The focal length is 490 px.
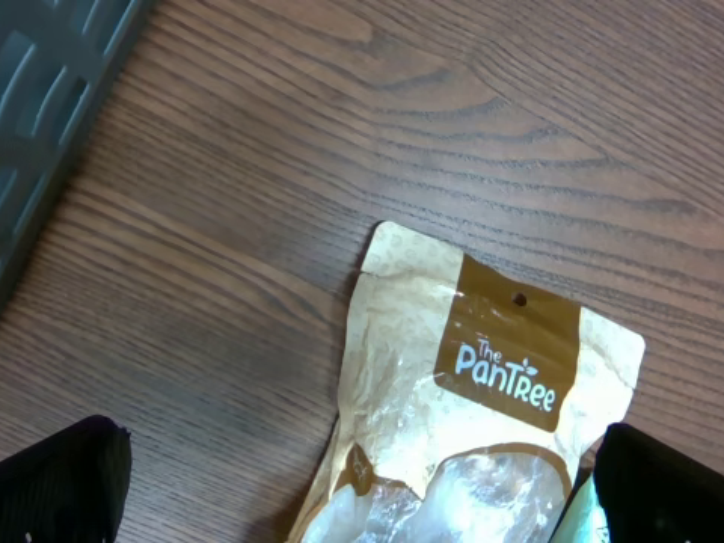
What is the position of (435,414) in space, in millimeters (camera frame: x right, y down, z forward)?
(31, 61, 211)

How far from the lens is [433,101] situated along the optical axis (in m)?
0.23

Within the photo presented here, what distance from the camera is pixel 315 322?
0.24 meters

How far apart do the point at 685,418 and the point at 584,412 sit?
0.07 m

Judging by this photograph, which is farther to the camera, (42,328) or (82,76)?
(42,328)

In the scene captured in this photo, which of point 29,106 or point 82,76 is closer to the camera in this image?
point 29,106

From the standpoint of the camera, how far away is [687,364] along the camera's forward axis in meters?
0.26

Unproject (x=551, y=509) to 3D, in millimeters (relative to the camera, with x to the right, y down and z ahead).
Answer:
(90, 113, 232)

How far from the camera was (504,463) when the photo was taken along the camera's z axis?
22.1 centimetres

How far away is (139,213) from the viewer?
0.22 m

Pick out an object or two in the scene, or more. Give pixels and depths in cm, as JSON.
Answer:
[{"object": "tan pouch", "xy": [490, 394], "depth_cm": 21.5}]

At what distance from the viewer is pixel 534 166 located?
24.2 cm

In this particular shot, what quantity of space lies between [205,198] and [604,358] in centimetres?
20.8

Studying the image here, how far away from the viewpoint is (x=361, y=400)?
214 millimetres

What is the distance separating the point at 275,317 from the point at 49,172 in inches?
4.43

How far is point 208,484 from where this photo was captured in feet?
0.78

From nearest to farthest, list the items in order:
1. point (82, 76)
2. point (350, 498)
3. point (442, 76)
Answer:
point (82, 76), point (350, 498), point (442, 76)

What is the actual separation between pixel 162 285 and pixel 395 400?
120mm
